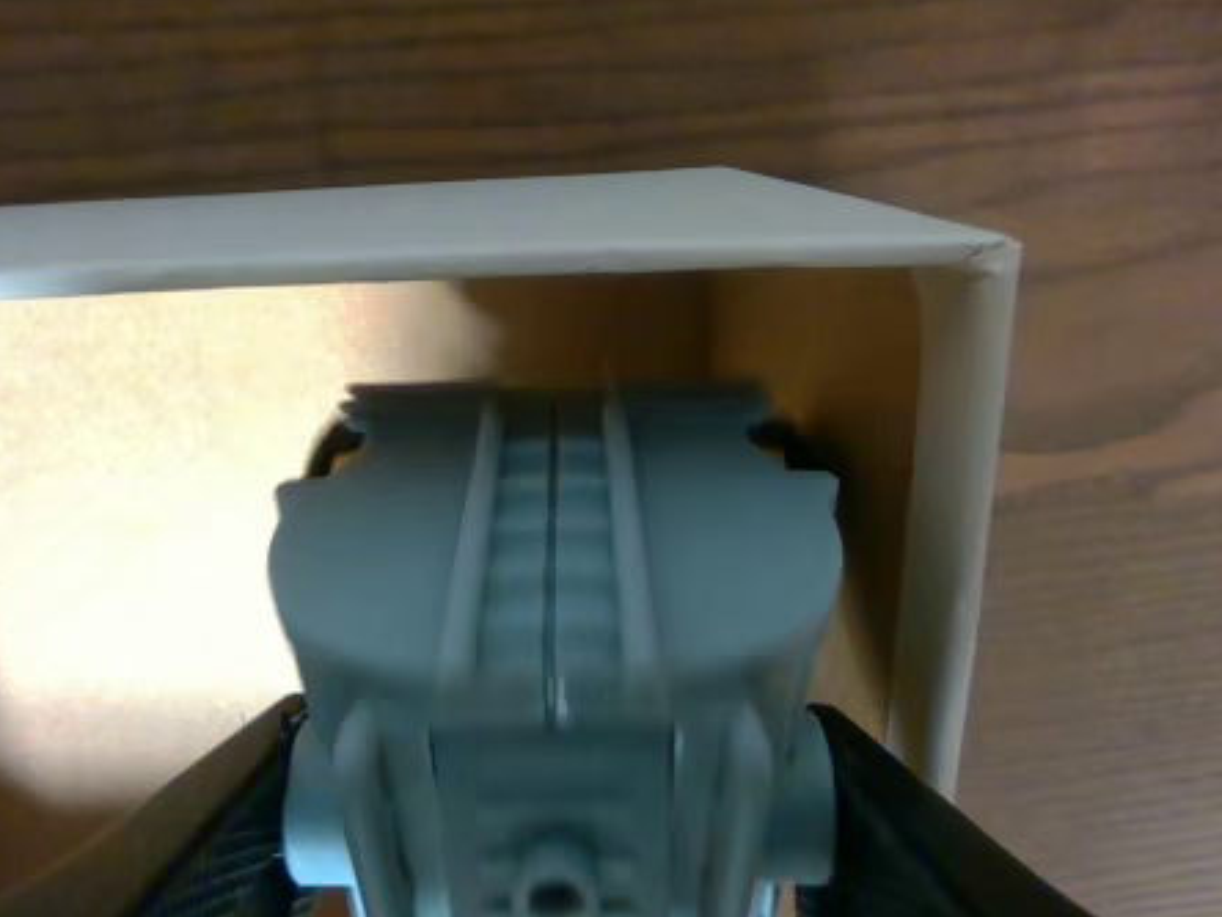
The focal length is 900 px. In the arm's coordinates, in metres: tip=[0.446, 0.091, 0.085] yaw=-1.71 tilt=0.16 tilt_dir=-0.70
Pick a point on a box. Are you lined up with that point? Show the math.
Box: at (48, 441)
Where the gripper would land: (554, 770)
Offset right in the picture ~ -0.094 m
Offset up in the picture ~ 0.008 m
Picture right, in the arm's axes = (cos(yaw), sin(yaw)) = (cos(-1.71), sin(-1.71)) = (-0.139, -0.990)
Picture up, in the arm's axes = (-sin(yaw), cos(yaw)) = (0.990, -0.139)
Move = offset right * picture right + offset up * picture up = -0.094 * (-0.139, -0.990) + 0.008 * (0.990, -0.139) = (0.021, 0.092) m
Goal = tip + move = (0.446, 0.091) + (0.021, 0.092) = (0.467, 0.183) m
Length of the move = sqrt(0.021**2 + 0.092**2) = 0.094 m
Lined up (within 0.02 m)? 0.094 >= 0.02, so no
